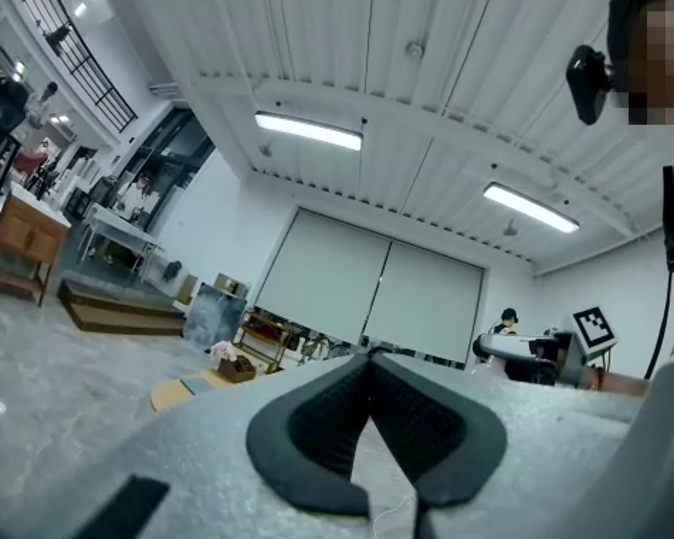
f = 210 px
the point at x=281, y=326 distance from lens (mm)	3122
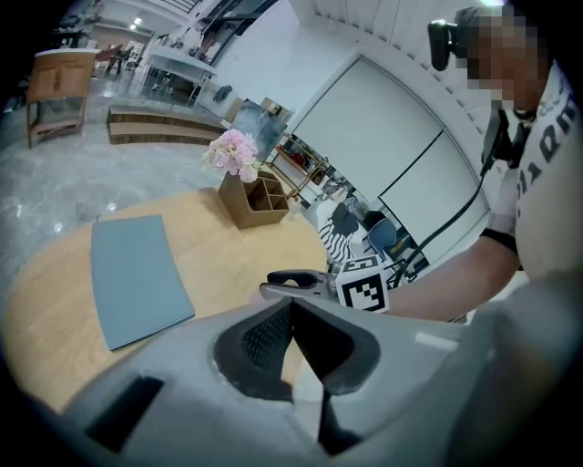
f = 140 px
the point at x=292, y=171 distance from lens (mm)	2112
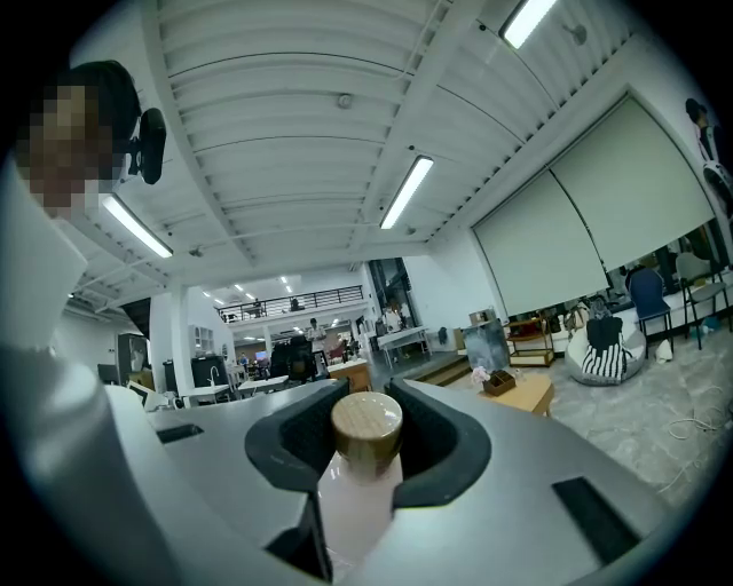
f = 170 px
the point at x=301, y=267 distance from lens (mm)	3260
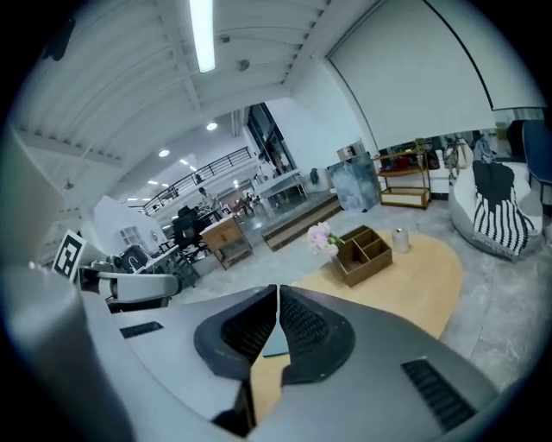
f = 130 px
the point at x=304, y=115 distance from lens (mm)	2444
